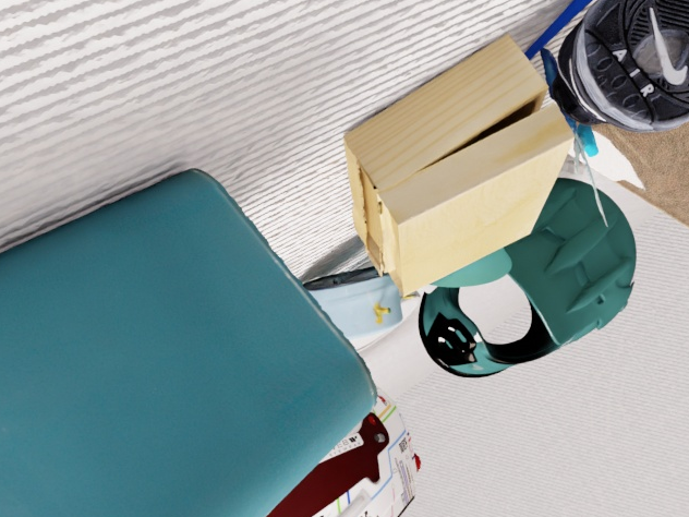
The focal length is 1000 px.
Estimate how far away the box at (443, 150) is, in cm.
70.6
